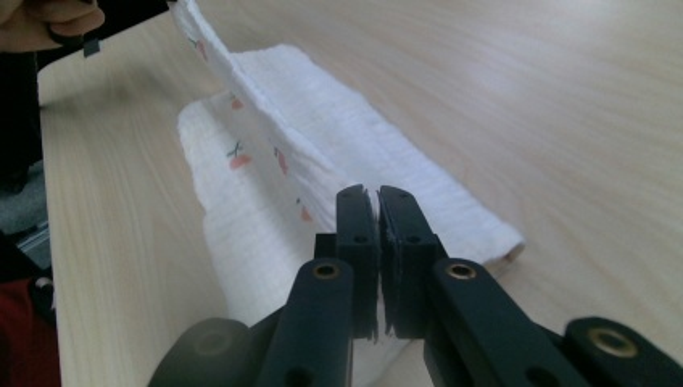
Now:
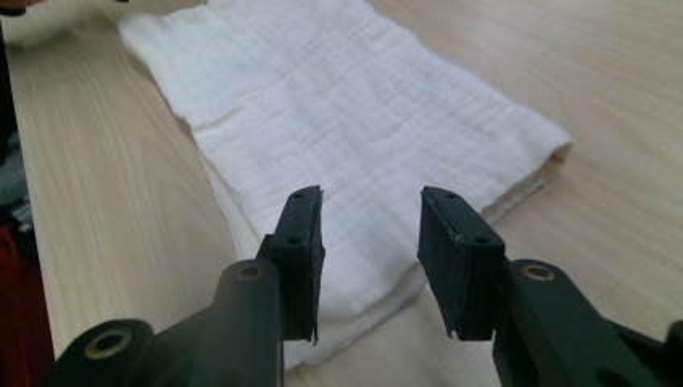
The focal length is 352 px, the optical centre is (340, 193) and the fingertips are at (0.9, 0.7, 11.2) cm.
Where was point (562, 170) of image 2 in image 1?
[514, 273]
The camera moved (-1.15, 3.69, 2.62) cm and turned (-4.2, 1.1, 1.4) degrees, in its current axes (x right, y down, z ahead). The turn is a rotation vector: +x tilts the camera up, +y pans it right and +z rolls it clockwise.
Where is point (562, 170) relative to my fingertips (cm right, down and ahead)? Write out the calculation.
Same point in image 1: (514, 273)
Lens distortion: small
Without the rotation = (514, 273) rotated by (4.2, -1.1, -1.4) degrees = (505, 242)
Shift in y = 242 - 170 = 72 px
Pixels from centre = 242 - 193 = 49 px
Depth = (focal length × move down - pixels from centre × move ahead) / shift = (352 × 3.69 - 49 × 2.62) / 72 = (1298.88 - 128.38) / 72 = 1170.5 / 72 = 16.3 cm
Right of the camera = (x - centre x) × depth / focal length = (562 - 340) × 16.3 / 352 = 10.3 cm
Down from the camera = (y - centre y) × depth / focal length = (170 - 193) × 16.3 / 352 = -1.1 cm
Offset = (right, down, depth) - fingertips = (10.3, -1.1, 16.3) - (0.9, 0.7, 11.2) = (9.4, -1.8, 5.1) cm
If I closed now, would that point be between the fingertips? no
